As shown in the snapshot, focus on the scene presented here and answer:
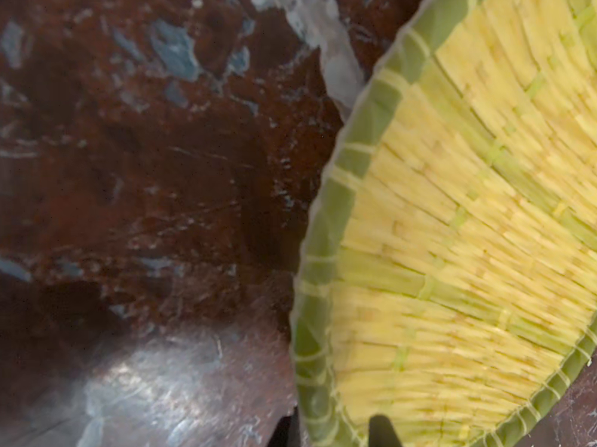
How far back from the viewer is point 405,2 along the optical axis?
101 millimetres

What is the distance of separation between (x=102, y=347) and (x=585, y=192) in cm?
17.0

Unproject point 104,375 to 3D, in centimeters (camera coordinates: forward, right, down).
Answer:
(9.8, -4.3, 3.2)

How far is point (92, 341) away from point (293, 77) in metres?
0.071

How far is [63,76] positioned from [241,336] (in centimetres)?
7.0

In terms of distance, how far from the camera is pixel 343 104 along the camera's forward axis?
0.103 meters

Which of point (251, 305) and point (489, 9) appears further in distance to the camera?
point (251, 305)

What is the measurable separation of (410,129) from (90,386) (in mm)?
92

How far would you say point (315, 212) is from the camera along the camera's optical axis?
0.271 ft

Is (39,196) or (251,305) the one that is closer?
(39,196)

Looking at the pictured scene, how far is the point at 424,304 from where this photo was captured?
12.8cm

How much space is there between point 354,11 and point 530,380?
16.0 centimetres

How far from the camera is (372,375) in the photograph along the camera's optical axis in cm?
11.9

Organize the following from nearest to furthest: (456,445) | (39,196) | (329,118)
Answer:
(39,196) < (329,118) < (456,445)

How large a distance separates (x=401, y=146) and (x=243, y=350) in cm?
6.7

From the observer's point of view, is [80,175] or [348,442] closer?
[80,175]

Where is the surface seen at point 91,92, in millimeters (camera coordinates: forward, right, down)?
(78, -38, -23)

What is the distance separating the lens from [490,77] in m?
0.101

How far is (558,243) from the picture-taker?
154 millimetres

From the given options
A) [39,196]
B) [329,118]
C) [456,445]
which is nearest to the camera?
[39,196]

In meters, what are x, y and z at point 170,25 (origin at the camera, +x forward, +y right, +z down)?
(0.080, -0.024, -0.036)

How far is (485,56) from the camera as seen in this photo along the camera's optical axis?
0.316ft

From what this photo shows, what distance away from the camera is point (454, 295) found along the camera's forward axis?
136 mm
